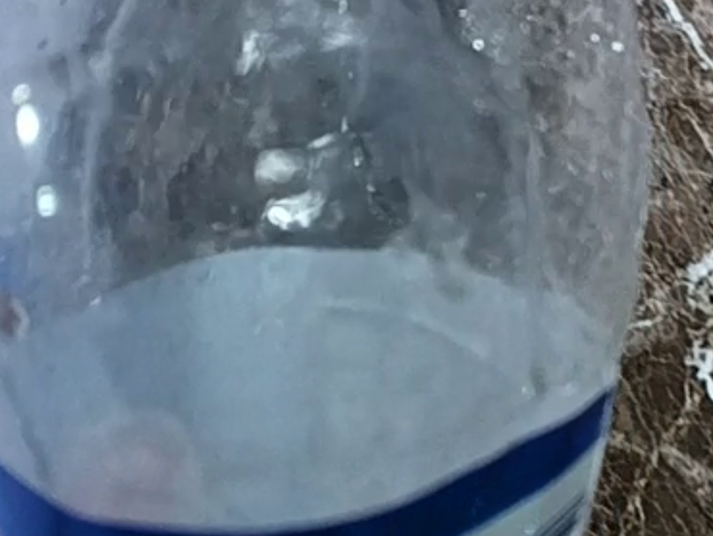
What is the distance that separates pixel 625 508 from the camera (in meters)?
0.249

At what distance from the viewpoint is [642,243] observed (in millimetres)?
282

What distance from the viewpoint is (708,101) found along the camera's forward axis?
280 mm

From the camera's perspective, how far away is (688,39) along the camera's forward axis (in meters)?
0.293

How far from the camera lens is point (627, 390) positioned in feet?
0.872

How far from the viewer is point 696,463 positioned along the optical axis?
0.238 metres

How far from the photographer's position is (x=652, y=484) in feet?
0.807

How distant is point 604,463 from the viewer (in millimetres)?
261

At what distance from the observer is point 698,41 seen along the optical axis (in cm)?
29.0

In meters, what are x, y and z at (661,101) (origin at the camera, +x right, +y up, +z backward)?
(0.151, 0.080, -0.294)
